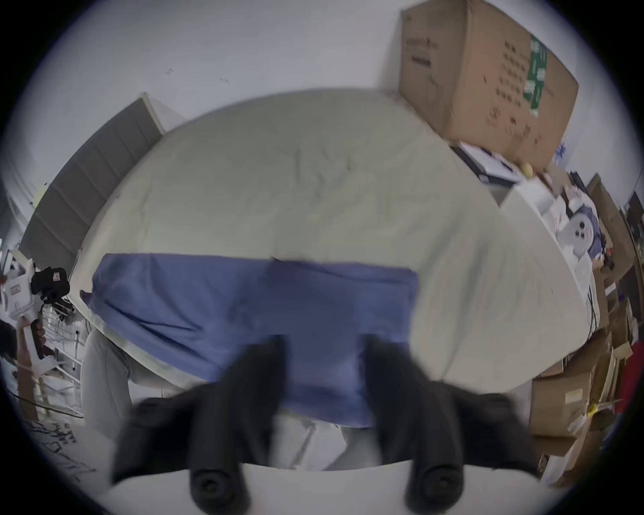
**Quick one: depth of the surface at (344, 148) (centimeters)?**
Roughly 38.0 centimeters

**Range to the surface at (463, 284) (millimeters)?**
Roughly 214 millimeters

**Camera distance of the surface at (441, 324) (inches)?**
Roughly 7.6 inches

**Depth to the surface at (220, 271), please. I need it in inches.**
Roughly 9.7 inches

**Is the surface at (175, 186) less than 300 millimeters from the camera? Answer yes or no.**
No

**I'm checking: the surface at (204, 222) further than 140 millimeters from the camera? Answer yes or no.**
Yes

